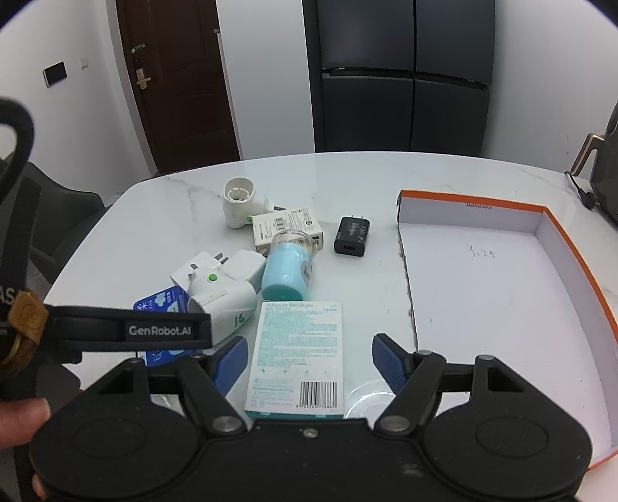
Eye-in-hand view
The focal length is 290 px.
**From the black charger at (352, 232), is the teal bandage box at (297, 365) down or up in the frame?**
down

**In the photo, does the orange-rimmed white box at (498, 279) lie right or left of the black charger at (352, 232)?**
right

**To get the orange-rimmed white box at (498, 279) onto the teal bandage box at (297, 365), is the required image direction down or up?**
down

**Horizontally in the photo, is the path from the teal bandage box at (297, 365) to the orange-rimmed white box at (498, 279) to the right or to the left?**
right

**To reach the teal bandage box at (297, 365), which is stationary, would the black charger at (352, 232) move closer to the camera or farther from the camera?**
closer

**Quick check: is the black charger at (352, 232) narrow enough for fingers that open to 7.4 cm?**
yes

